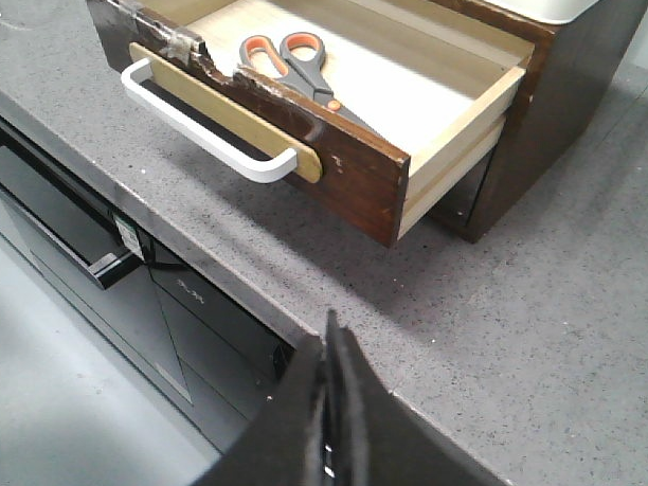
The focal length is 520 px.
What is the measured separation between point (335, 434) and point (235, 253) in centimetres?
38.7

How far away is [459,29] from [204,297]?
0.371m

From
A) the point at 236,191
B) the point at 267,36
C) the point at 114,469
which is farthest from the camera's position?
the point at 114,469

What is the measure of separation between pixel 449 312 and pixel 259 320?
0.591ft

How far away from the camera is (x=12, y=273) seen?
1.477 meters

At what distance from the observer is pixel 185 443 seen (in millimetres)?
1195

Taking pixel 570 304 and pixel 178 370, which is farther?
pixel 178 370

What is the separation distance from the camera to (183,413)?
1.196 m

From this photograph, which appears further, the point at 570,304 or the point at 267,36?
the point at 267,36

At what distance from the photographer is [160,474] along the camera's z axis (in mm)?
1149

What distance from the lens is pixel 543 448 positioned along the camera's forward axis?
14.57 inches

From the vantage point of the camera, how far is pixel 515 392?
396mm

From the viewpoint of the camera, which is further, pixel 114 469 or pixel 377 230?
pixel 114 469

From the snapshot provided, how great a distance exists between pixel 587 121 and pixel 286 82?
35.6cm

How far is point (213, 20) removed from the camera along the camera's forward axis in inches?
20.01

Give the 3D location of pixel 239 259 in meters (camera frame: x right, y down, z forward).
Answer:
(-0.075, 0.015, 0.467)

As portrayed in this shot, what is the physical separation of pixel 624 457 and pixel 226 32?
477 millimetres

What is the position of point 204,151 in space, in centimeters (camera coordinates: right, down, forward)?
(-12.8, -9.8, 55.9)

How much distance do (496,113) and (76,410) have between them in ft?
3.988

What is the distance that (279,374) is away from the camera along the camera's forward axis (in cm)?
56.4

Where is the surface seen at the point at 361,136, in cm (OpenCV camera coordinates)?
(2.2, -6.3, 30.3)

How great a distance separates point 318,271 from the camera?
461mm

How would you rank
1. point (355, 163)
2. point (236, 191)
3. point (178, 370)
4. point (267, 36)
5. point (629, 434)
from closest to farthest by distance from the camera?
point (355, 163) → point (629, 434) → point (267, 36) → point (236, 191) → point (178, 370)
